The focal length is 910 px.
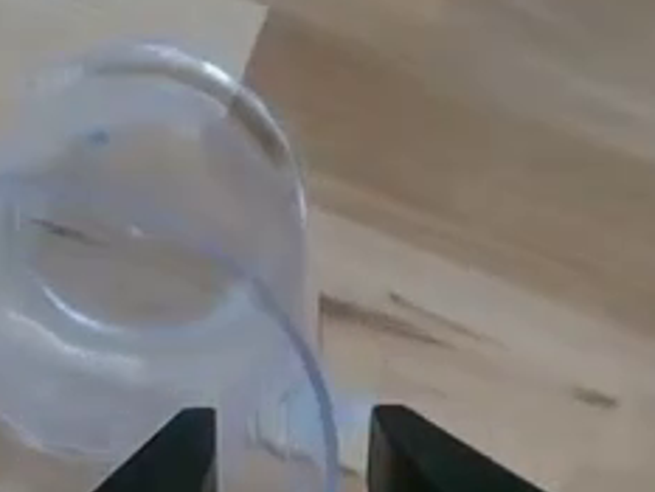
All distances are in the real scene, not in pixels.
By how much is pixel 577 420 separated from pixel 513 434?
0.01 metres

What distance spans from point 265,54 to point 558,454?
0.363 ft

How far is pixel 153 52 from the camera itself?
0.562 feet

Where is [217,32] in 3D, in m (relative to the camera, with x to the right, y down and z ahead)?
(-0.021, -0.040, 0.171)

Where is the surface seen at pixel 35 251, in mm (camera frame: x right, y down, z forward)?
(-60, 1, 182)

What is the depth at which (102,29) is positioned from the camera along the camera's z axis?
0.555 feet

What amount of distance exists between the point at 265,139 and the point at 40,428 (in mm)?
85

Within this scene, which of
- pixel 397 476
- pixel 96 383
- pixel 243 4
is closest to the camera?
pixel 397 476

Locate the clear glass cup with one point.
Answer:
(60, 344)

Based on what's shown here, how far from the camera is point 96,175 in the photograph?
0.18 meters

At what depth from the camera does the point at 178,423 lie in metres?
0.10

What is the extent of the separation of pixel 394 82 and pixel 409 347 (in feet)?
0.19

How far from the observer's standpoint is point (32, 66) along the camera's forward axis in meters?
0.17

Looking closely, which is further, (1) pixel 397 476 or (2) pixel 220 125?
(2) pixel 220 125

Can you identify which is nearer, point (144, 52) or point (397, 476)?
point (397, 476)

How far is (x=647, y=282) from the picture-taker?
194 millimetres

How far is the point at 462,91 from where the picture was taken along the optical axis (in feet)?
0.58

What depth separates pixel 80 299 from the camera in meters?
0.19
